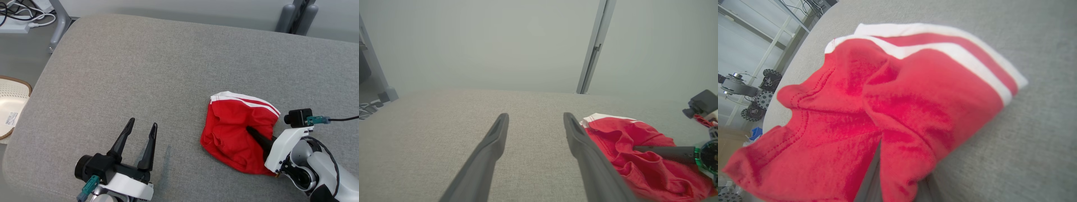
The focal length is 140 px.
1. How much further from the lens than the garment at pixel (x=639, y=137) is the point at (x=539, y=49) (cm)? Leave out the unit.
39.3
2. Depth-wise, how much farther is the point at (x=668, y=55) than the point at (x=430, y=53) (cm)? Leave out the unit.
11.2
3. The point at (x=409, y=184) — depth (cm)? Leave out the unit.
16.5
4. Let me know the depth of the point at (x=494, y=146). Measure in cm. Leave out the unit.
7.2
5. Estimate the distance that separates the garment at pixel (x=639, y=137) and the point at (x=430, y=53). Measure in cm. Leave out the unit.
78.9
